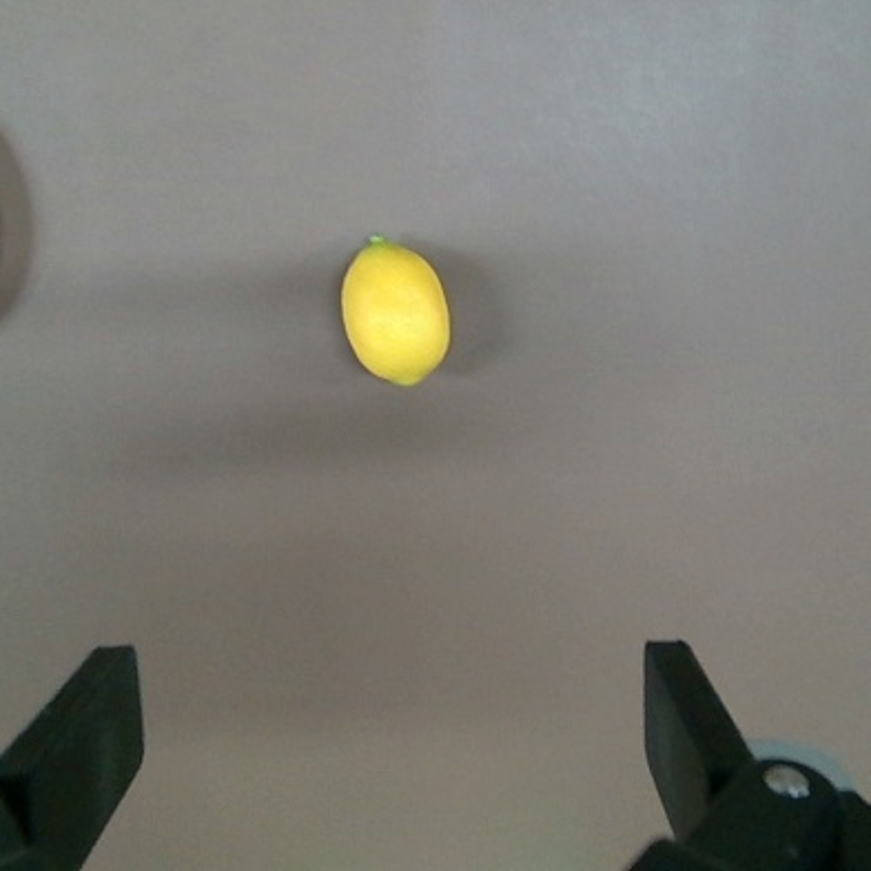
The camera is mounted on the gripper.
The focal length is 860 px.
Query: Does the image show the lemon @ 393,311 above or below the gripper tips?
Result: Above
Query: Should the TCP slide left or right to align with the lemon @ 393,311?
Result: Left
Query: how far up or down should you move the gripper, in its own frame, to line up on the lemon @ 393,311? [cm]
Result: 3.8cm up
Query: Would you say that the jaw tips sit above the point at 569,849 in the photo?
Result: Yes
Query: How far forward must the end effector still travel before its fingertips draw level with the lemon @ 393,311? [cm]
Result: Roughly 34.4cm
